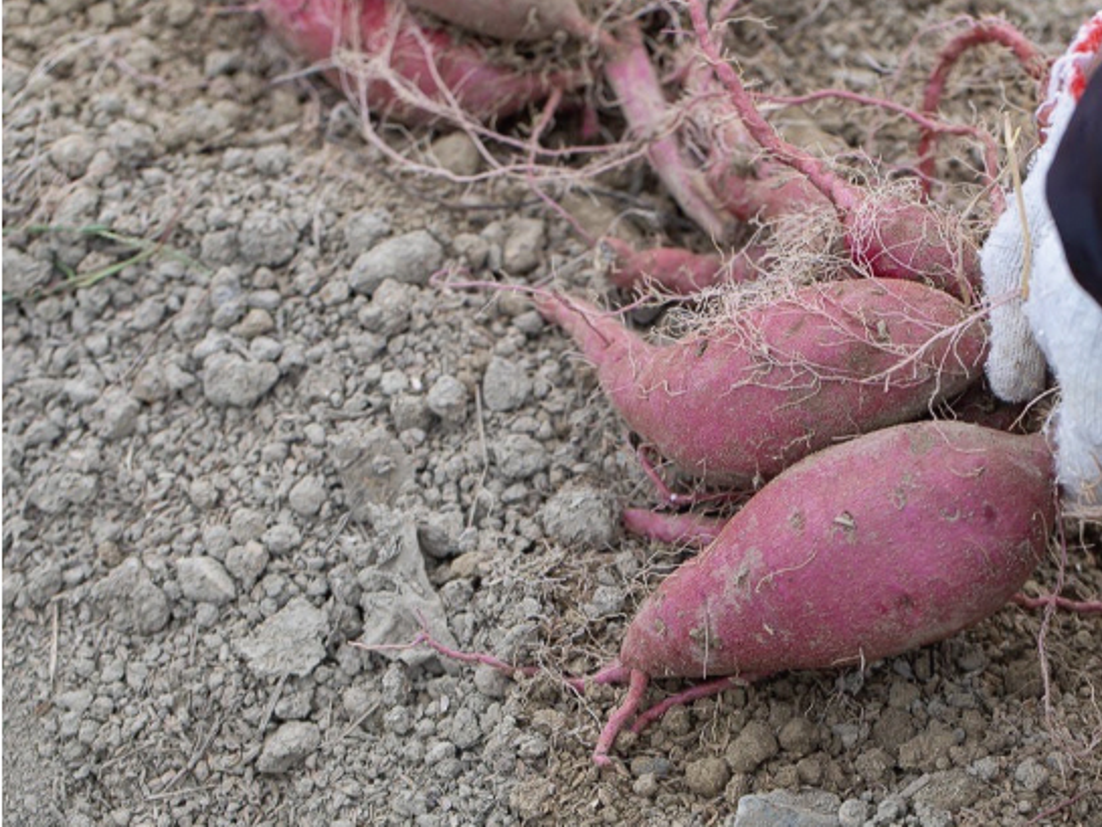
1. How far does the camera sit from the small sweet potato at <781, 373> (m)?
about 0.698 m
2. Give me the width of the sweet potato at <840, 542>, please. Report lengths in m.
about 0.066 m
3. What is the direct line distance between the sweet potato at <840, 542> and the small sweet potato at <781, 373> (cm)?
about 6.3 cm
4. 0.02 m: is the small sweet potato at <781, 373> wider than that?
yes
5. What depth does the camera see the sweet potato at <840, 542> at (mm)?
about 667 mm
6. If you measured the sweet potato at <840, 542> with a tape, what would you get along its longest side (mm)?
about 155 mm
